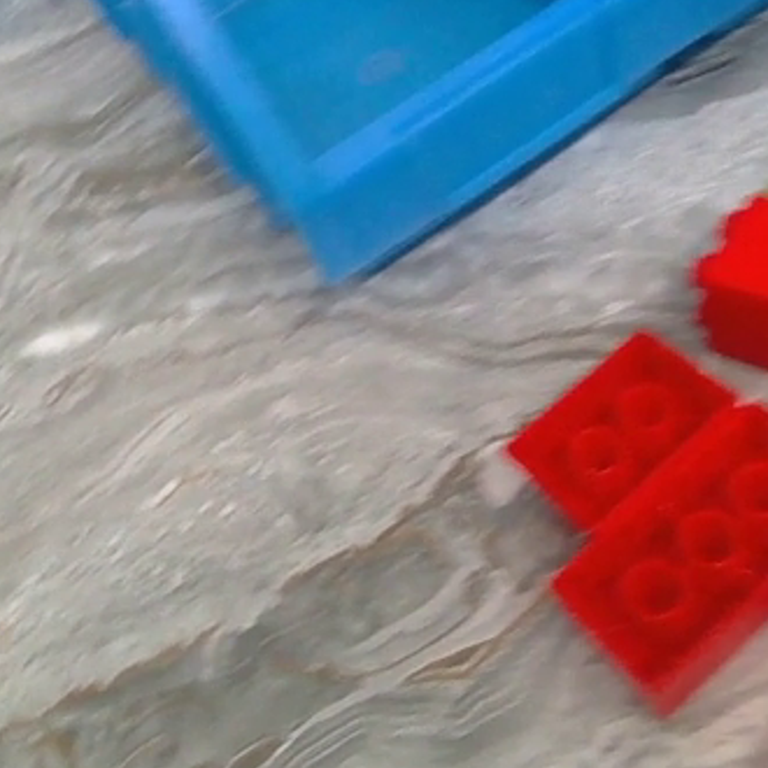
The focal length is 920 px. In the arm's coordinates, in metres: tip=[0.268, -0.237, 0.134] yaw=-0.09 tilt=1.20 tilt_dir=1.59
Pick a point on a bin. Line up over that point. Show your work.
Bin: at (420, 31)
Where the gripper would land: below the image
Offset right in the image ~ -0.028 m
Offset up in the image ~ 0.303 m
Image right, in the arm's axes = (cos(yaw), sin(yaw)) = (cos(-0.09), sin(-0.09)) = (0.996, -0.090)
Image up, in the arm's axes = (-sin(yaw), cos(yaw)) = (0.090, 0.996)
Move = offset right * image right + offset up * image up = -0.028 * (0.996, -0.090) + 0.303 * (0.090, 0.996) = (-0.001, 0.304) m
Target = tip + move = (0.268, -0.237) + (-0.001, 0.304) = (0.267, 0.067) m
Length of the move = sqrt((-0.001)**2 + 0.304**2) = 0.304 m
Lined up before moving (within 0.02 m)? 0.304 >= 0.02, so no
